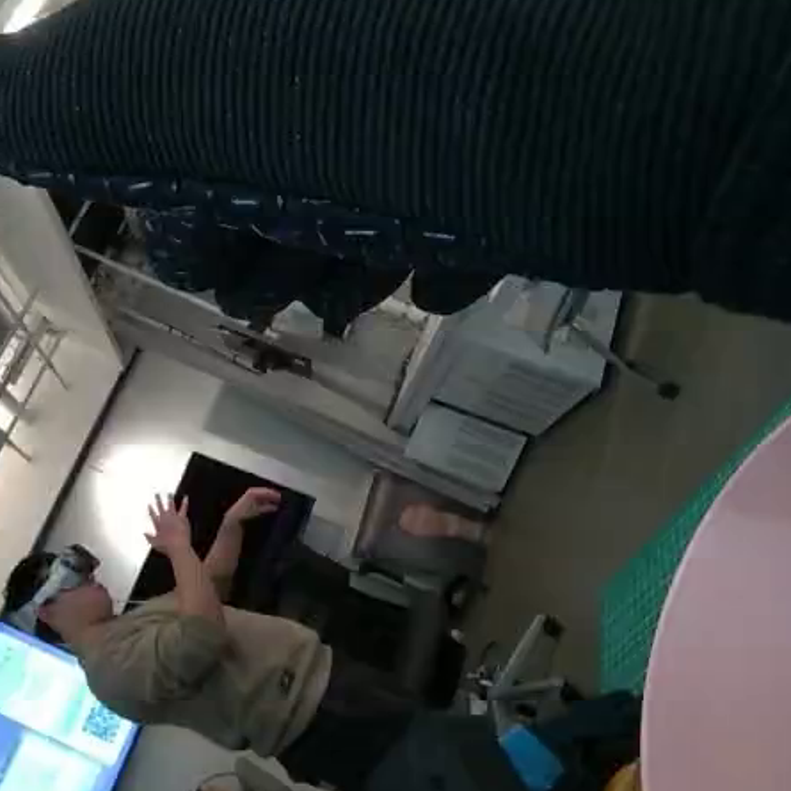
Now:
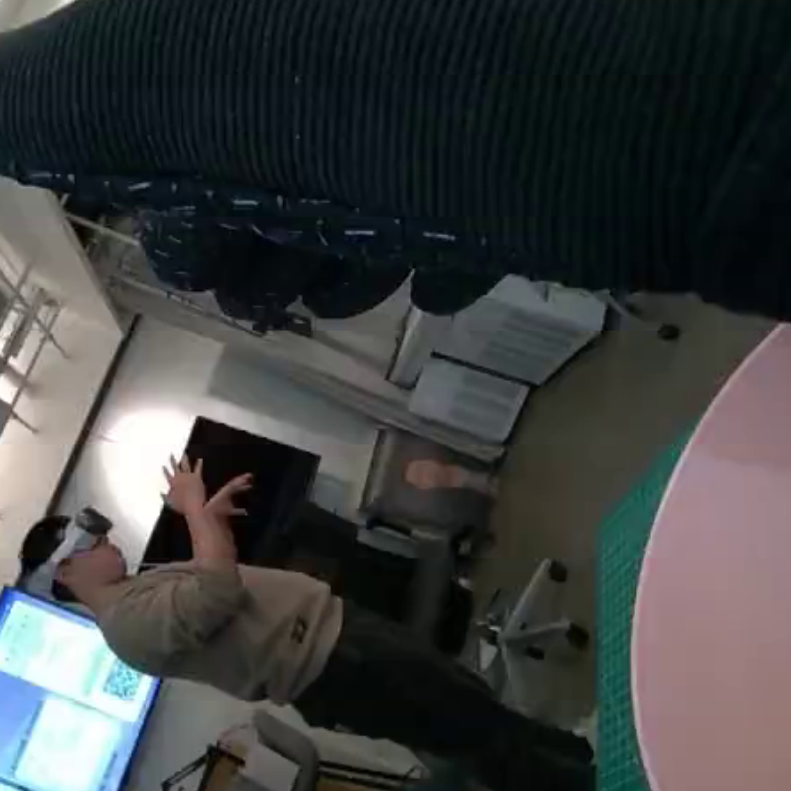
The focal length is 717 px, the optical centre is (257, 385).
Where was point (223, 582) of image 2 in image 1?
[208, 627]
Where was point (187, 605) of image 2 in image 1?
[170, 650]
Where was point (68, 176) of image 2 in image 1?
on the gripper
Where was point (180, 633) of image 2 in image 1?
[163, 680]
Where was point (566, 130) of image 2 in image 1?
on the gripper
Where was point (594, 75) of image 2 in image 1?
on the gripper
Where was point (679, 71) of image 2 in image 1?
on the gripper
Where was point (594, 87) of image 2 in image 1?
on the gripper
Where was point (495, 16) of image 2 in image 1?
on the gripper
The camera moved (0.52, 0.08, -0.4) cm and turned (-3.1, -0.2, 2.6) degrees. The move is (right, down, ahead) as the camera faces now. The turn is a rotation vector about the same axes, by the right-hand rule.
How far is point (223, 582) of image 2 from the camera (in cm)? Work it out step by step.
Match in image 1: (208, 627)
Lens distortion: small
Without the rotation = (208, 627) rotated by (3.1, 0.2, -2.6) degrees = (221, 586)
Parallax in y = 586 - 582 = 4 px, too small to triangulate
Depth: about 134.7 cm
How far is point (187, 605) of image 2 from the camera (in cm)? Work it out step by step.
Match in image 1: (170, 650)
Lens distortion: small
Without the rotation = (170, 650) rotated by (3.1, 0.2, -2.6) degrees = (185, 610)
Parallax in y = 610 - 605 = 5 px, too small to triangulate
Depth: about 133.2 cm
